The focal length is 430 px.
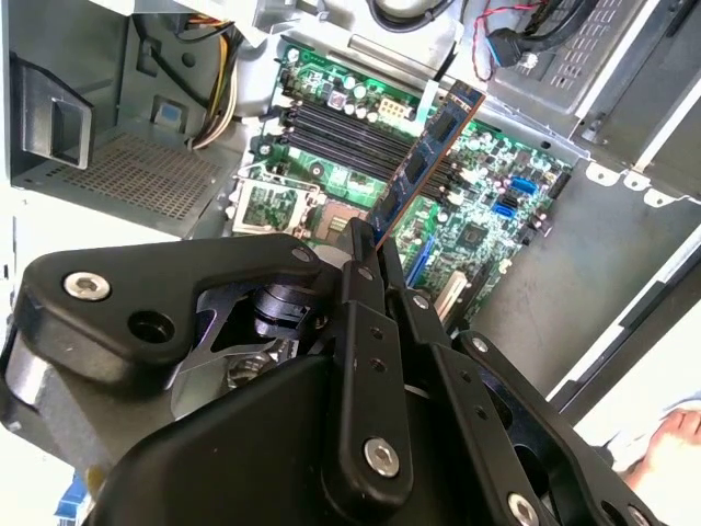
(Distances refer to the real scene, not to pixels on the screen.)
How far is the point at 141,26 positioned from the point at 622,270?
366 mm

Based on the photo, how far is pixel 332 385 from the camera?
0.08m

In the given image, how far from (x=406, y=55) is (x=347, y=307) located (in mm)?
279

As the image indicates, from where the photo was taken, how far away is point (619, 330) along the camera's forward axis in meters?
0.24

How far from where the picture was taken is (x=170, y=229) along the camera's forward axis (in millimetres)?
223

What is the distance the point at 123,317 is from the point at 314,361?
36 mm

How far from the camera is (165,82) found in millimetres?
322

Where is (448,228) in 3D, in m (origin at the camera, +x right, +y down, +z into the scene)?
(0.086, -0.029, 0.377)

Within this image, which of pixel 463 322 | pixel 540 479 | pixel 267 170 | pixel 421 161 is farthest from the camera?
pixel 463 322

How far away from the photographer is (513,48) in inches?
10.48

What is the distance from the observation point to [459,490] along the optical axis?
0.07m

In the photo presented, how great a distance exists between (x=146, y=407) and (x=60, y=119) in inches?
7.13

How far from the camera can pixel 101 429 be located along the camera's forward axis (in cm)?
6.0

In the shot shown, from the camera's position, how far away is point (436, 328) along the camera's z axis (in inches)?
4.55

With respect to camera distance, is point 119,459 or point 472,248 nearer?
point 119,459

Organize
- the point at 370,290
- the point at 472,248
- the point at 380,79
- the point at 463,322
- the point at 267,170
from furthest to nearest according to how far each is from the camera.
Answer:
the point at 463,322 → the point at 472,248 → the point at 267,170 → the point at 380,79 → the point at 370,290

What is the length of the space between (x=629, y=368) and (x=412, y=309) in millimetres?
201

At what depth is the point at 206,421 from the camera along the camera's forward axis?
0.204ft

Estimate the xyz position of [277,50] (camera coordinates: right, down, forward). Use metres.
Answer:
(-0.052, -0.153, 0.312)

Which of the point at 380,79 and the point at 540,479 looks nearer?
the point at 540,479

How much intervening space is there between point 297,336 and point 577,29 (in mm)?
229

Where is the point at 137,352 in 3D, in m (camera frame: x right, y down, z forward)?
(-0.031, 0.013, 0.064)

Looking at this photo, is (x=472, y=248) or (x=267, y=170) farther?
(x=472, y=248)
